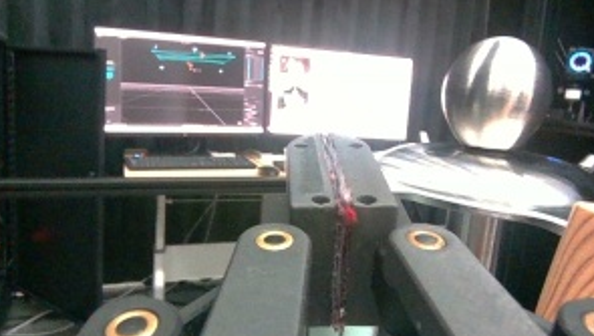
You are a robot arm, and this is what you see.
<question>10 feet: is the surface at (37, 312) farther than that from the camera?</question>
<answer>nope</answer>
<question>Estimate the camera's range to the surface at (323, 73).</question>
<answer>I'd say 5.7 feet.</answer>
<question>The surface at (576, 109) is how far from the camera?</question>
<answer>Estimated at 4.5 feet.</answer>
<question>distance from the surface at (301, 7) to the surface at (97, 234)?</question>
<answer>About 4.5 feet.</answer>
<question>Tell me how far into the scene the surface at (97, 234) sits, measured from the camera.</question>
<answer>Approximately 5.0 feet.</answer>
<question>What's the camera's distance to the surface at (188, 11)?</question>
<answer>It's roughly 6.3 feet from the lens.</answer>
